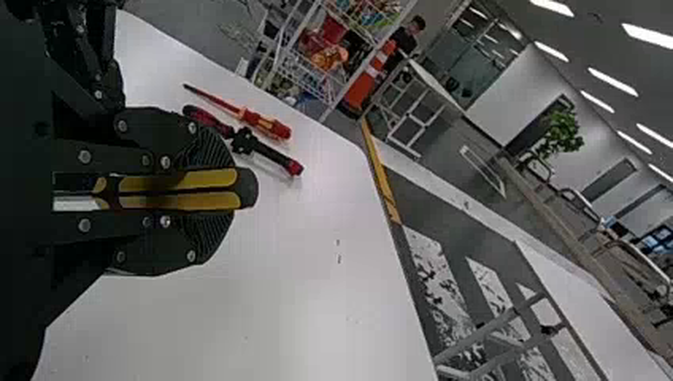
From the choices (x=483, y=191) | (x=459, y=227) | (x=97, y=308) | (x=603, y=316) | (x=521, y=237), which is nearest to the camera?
(x=97, y=308)

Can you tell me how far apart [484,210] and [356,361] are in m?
4.166

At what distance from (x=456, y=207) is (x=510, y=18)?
190.33 inches

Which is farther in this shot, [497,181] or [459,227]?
[497,181]

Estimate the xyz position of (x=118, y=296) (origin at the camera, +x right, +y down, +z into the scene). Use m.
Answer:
(-0.188, 0.090, 0.287)

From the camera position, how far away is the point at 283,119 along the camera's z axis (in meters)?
0.734

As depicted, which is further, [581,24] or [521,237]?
[581,24]

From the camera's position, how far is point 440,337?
5.984ft

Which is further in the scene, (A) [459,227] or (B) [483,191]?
(B) [483,191]

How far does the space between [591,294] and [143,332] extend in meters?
1.565

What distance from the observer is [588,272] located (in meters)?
5.380

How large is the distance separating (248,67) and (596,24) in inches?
196.37

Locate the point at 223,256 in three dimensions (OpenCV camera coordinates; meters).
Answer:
(-0.132, 0.075, 0.383)

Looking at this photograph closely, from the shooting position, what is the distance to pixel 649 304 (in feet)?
17.298

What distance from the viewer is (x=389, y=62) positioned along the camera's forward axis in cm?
377.2

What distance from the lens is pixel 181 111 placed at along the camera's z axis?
0.529 metres

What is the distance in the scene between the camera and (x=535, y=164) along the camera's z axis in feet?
23.064

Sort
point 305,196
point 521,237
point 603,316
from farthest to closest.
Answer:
point 521,237 > point 603,316 > point 305,196

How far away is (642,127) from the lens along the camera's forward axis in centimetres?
625.2

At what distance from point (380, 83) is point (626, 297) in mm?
4828

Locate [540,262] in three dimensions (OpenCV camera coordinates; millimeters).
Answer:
(691, 257, 1193)

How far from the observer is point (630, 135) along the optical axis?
6675mm

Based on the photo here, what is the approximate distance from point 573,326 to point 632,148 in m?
7.722
